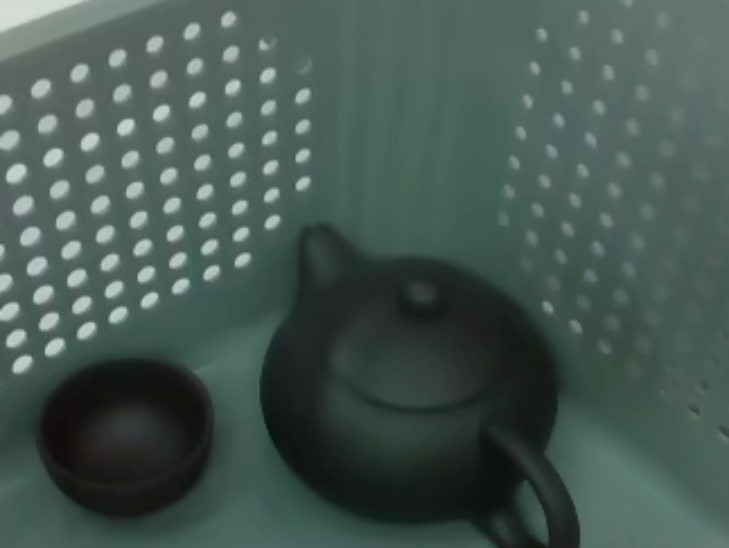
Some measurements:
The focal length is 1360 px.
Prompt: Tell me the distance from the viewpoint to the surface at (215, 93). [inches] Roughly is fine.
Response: 14 in.

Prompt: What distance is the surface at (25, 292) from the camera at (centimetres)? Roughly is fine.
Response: 36 cm.

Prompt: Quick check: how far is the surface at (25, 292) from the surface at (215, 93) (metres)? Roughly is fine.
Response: 0.07 m.

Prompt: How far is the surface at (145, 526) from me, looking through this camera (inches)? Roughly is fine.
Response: 15 in.

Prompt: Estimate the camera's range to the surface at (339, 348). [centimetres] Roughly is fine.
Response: 36 cm.

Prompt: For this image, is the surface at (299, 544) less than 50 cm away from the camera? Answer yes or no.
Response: Yes.

